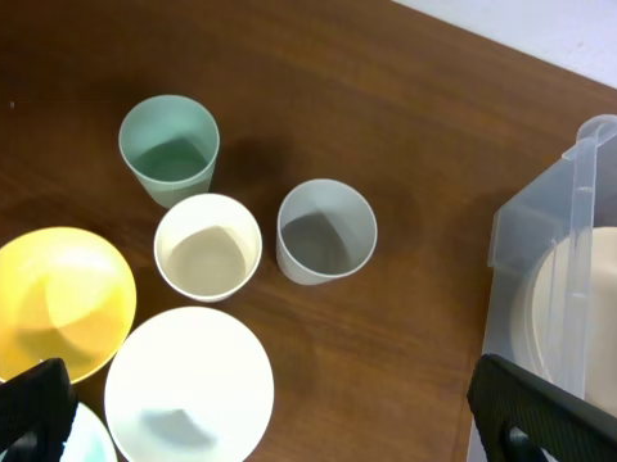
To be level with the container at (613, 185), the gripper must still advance 270 millimeters.
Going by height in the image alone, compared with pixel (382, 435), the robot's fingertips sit higher.
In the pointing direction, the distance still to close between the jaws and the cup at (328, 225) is 276 millimeters.
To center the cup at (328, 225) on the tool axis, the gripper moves 48 millimeters right and 91 millimeters down.
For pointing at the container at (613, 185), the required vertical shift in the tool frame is down.
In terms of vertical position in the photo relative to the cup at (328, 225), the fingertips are further down.
